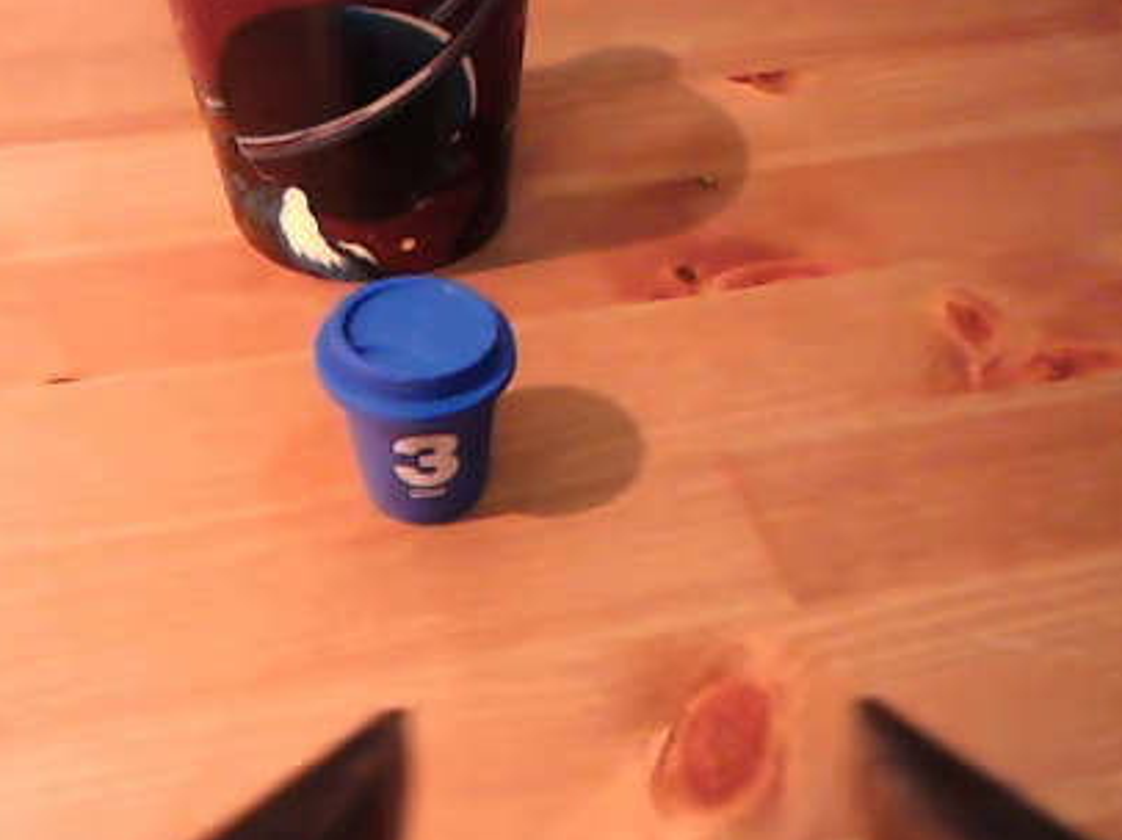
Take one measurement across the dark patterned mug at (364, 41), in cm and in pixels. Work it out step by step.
Actual size ≈ 7.2 cm
Endpoints: (181, 41), (523, 41)
Size in pixels = 523 − 181 = 342 px
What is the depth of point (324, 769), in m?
0.115
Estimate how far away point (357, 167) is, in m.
0.271
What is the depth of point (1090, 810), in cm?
21.4
